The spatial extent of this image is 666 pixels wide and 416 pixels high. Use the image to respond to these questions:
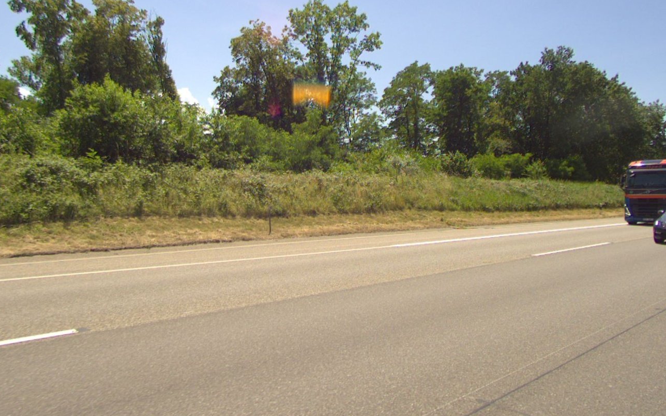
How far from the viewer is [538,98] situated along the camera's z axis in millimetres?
67361

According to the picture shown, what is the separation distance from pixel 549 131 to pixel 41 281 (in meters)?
74.2

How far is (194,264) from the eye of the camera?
35.7ft

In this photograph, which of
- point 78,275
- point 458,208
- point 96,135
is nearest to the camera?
point 78,275

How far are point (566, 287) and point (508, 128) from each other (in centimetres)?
7407

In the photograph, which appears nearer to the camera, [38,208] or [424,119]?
[38,208]

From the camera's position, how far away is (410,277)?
945cm

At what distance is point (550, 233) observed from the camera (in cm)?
2123

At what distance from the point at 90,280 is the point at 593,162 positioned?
72217 mm

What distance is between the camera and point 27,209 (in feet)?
44.9

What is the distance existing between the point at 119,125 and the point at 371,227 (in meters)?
10.9

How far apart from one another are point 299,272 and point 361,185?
16.2 m

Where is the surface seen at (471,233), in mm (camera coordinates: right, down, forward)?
(5376, 942, 21085)

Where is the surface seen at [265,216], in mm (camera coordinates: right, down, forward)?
(-2651, 328, 19785)

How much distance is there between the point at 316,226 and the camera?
19.9 m

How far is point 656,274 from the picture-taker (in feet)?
34.6

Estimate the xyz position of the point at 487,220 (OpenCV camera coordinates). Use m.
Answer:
(8.09, 0.66, 28.47)

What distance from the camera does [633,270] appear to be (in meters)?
11.2

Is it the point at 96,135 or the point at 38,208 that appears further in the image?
the point at 96,135

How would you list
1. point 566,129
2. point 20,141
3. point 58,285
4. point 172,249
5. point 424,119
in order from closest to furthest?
1. point 58,285
2. point 172,249
3. point 20,141
4. point 566,129
5. point 424,119

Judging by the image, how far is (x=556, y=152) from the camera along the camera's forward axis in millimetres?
71592

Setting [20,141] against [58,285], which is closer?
[58,285]

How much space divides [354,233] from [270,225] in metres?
3.36
